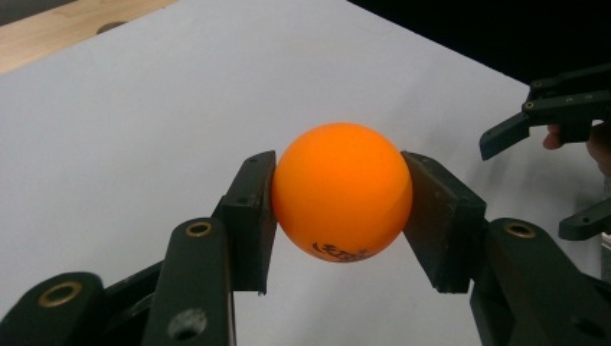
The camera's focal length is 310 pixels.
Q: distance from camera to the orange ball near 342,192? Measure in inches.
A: Roughly 2.7 inches from the viewpoint.
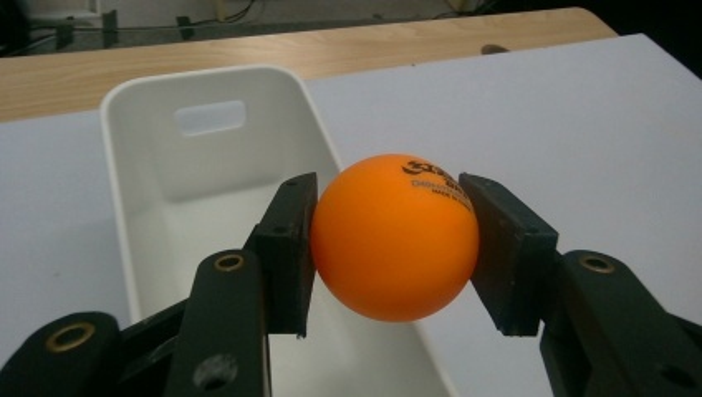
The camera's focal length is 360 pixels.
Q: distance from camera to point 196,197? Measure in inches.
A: Roughly 9.9 inches from the viewpoint.
